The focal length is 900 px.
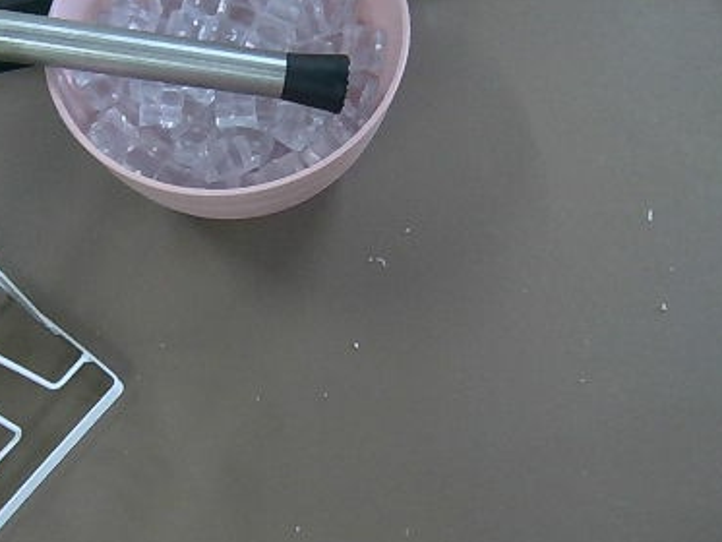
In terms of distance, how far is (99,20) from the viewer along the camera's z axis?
0.529 metres

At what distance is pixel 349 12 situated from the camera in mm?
543

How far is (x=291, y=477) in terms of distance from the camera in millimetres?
492

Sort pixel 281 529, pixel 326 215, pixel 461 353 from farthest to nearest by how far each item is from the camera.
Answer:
pixel 326 215, pixel 461 353, pixel 281 529

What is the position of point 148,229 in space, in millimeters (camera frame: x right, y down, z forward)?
(-131, -26, 550)

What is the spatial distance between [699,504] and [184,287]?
0.315 metres

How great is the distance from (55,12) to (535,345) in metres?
0.325

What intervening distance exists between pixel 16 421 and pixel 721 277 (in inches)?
16.48

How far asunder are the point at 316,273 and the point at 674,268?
0.212m

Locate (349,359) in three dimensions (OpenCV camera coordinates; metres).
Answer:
(-0.007, 0.051, 0.520)

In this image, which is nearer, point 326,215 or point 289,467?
point 289,467

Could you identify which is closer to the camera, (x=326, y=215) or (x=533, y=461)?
(x=533, y=461)

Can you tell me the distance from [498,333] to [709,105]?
0.207 metres

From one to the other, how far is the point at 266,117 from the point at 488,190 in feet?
0.474

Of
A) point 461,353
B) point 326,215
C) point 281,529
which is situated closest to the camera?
point 281,529

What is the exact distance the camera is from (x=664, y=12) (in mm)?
617

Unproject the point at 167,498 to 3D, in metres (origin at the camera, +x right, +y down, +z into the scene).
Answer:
(-0.107, 0.126, 0.486)

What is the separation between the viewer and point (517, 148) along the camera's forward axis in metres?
0.576

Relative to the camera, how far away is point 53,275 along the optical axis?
0.538 metres

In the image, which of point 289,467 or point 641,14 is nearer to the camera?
point 289,467

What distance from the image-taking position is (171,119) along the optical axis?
0.516 m

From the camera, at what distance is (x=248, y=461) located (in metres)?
0.495

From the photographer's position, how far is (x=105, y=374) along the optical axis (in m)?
0.513
